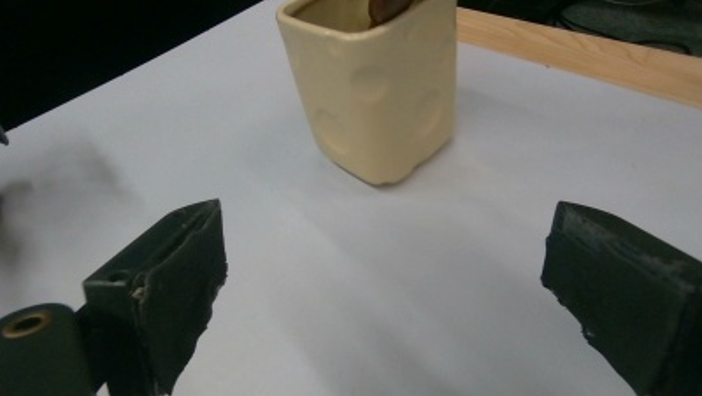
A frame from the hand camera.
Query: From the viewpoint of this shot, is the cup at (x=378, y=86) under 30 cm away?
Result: Yes
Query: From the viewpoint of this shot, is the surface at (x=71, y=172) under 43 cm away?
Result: Yes
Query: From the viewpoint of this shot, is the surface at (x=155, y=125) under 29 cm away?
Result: No
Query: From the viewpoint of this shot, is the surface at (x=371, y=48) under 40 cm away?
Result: Yes
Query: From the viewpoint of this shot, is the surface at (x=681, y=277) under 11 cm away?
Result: Yes
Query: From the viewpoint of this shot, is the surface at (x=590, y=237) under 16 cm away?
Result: Yes
